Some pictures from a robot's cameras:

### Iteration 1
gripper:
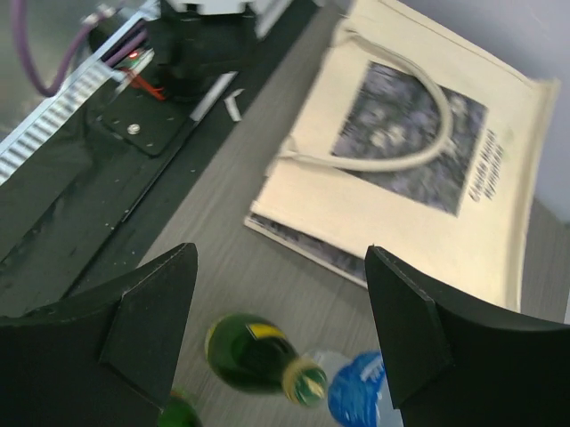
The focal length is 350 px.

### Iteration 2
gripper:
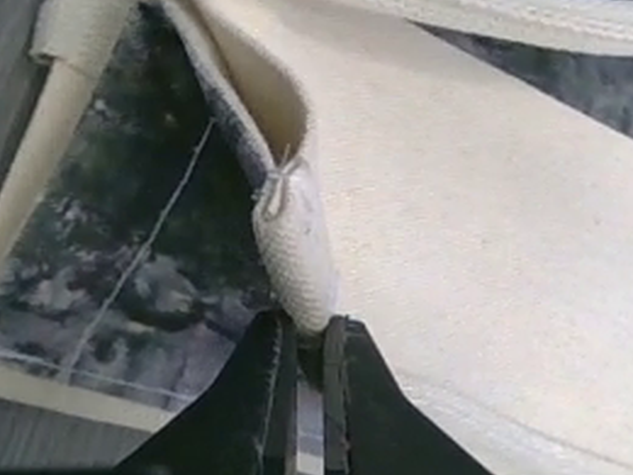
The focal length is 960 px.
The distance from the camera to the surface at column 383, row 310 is 18.4 cm.
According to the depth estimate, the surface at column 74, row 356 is 17.8 cm from the camera.
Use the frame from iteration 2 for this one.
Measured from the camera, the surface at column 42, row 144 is 18.2 cm away.
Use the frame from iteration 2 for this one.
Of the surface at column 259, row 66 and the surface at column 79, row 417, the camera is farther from the surface at column 79, row 417.
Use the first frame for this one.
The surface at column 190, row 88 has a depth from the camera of 38.4 cm.
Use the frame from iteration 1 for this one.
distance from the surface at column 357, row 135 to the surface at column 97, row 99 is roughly 30.0 cm
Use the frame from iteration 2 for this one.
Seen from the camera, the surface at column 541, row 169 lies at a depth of 20.2 cm.
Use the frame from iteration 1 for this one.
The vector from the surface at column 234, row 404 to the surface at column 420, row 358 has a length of 34.6 cm.
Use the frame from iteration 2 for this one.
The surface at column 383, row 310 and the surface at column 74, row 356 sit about 5.9 cm from each other.
